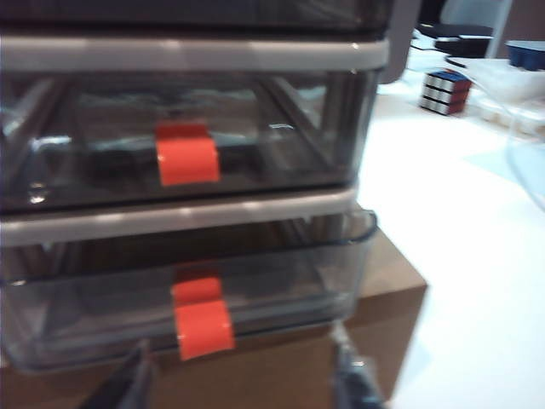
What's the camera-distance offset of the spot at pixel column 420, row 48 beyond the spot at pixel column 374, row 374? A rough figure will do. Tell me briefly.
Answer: Just about 26 in.
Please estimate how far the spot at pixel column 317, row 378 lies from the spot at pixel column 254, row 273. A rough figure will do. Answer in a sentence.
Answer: That's roughly 4 in.
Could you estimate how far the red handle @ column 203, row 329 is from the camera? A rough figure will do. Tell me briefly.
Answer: 5 in, roughly.
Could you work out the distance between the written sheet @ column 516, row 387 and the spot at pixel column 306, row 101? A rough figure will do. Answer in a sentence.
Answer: I can't tell, because I don't see any written sheet.
